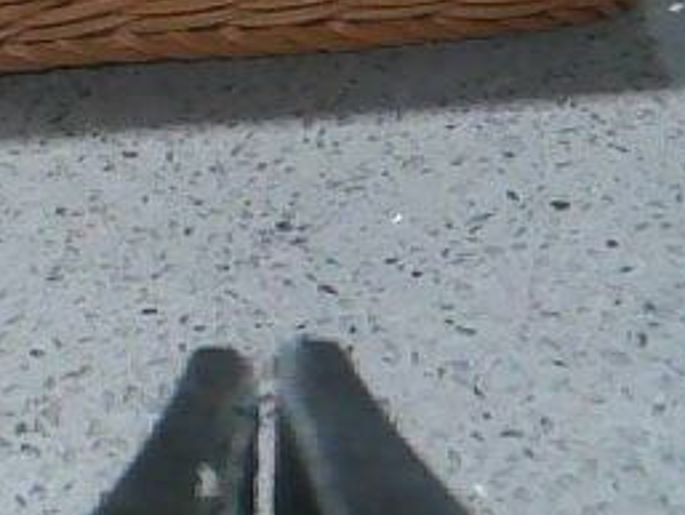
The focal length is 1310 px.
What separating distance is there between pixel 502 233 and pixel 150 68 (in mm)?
78

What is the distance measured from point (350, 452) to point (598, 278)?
118 millimetres

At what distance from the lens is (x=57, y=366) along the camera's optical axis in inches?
7.38

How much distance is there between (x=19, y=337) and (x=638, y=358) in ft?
0.29

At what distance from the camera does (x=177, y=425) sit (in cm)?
9.5

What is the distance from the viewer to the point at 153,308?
197 mm

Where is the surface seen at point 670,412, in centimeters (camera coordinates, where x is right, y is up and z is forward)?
(4.4, -2.0, 18.3)

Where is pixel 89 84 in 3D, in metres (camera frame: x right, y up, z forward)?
(-0.048, 0.032, 0.243)

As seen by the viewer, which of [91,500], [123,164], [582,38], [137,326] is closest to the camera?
[91,500]

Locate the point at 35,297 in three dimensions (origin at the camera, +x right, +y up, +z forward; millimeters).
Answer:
(-47, -6, 198)

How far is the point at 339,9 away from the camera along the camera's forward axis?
23.8cm

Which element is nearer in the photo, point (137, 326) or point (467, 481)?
point (467, 481)

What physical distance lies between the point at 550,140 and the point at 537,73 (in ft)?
0.07

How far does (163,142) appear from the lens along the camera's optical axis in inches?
9.01

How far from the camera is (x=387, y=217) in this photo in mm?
213

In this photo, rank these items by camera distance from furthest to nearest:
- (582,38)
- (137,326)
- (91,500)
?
(582,38) → (137,326) → (91,500)

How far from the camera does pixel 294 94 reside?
24.0 centimetres

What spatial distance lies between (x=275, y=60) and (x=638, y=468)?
0.11 meters

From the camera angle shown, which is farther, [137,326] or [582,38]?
[582,38]

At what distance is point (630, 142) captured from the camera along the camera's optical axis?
229mm

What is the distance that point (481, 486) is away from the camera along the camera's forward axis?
17.3cm

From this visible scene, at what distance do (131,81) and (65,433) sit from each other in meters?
0.09
